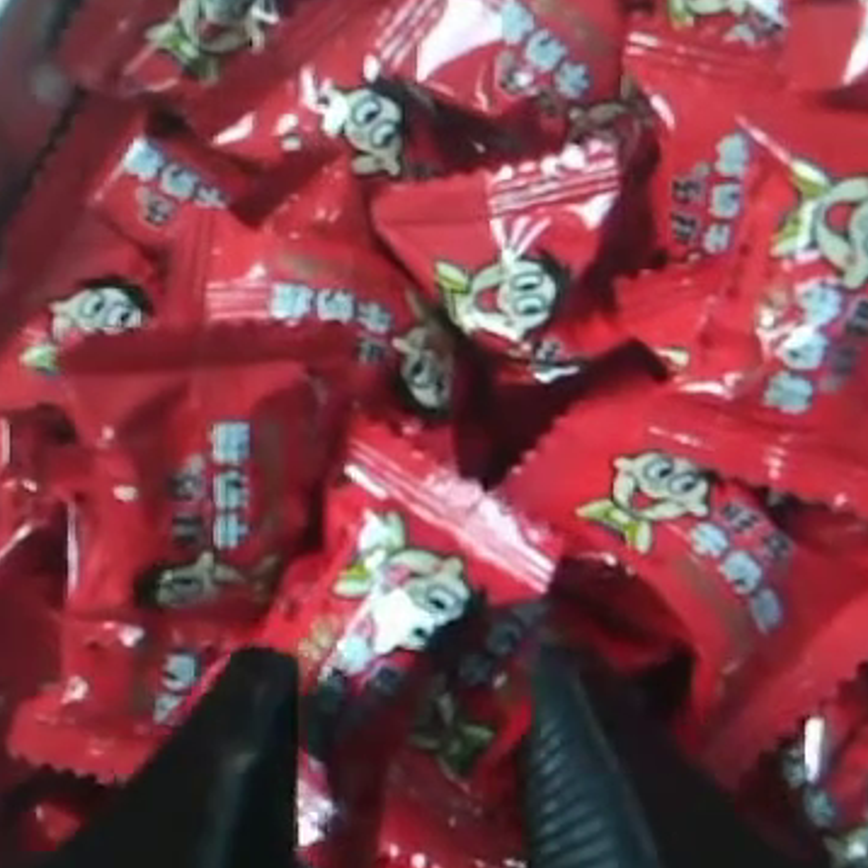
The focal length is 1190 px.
To bring the tool in line with the red candies at (x=815, y=292), nudge it right.
The estimated depth of the red candies at (x=815, y=292) from the camera is 0.122 m.
In gripper coordinates, the vertical delta from the gripper's pointing axis to the red candies at (x=815, y=292) is 0.041 m up.
